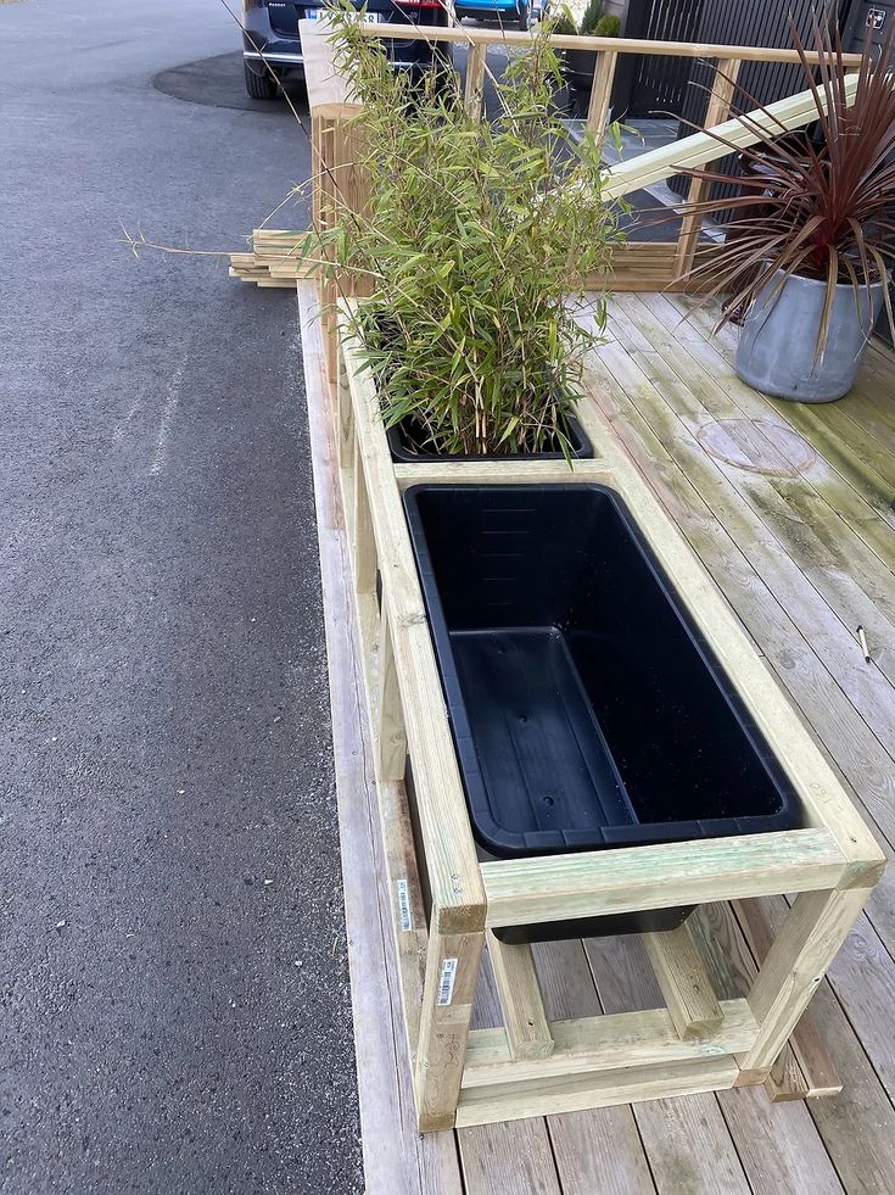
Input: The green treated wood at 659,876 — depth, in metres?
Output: about 1.67 metres
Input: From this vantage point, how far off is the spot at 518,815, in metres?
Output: about 2.10 metres
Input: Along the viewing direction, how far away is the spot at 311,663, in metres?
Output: about 2.67 metres
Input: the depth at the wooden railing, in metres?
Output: about 3.61 metres
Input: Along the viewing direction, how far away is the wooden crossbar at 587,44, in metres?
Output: about 3.79 metres
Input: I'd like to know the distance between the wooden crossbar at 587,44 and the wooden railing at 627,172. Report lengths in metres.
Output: about 0.52 metres
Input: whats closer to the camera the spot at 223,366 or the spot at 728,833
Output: the spot at 728,833
